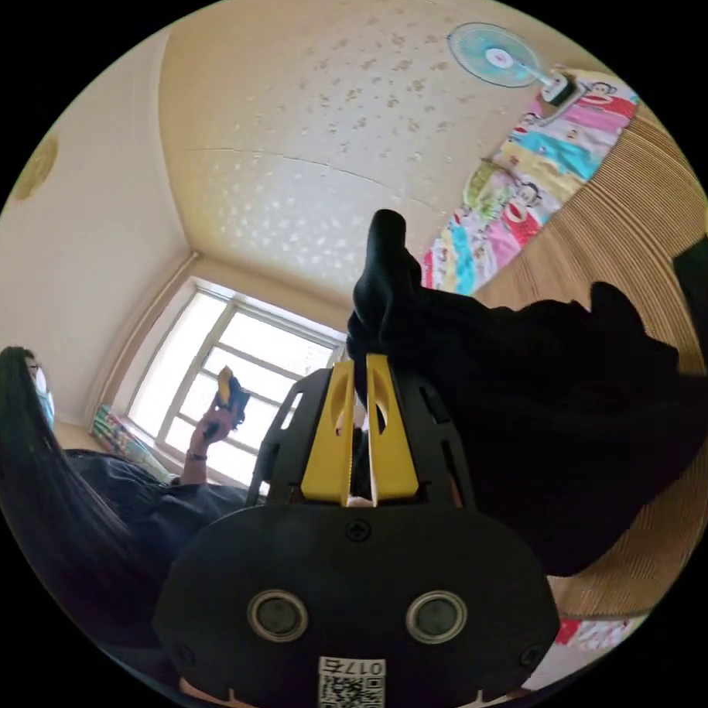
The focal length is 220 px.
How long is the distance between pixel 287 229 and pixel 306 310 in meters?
0.716

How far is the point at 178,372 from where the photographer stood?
161.3cm

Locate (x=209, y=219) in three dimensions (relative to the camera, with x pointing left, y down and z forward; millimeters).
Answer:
(1227, -1156, 1406)

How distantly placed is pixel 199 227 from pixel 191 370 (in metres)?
1.313

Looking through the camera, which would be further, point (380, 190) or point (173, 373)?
point (173, 373)

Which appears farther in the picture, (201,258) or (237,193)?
(201,258)

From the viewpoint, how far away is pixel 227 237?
1.555m

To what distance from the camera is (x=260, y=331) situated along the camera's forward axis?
194.7cm

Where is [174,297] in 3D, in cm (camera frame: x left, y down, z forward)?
(171.4, -55.9, 162.4)

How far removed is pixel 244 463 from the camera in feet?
4.952

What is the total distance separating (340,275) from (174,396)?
1771 millimetres

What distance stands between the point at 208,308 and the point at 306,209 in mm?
1437

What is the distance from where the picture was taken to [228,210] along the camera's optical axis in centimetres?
129.3

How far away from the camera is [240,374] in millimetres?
1757

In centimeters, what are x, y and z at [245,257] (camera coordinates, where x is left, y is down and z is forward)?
(98.0, -88.2, 172.5)

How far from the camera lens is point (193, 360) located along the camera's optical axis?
1.656 m

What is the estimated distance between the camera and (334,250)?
4.670 ft

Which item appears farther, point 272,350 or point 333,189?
point 272,350

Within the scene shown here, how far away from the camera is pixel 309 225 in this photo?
1291 millimetres

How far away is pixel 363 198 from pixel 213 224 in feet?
4.397

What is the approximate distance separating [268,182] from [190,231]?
1.175m
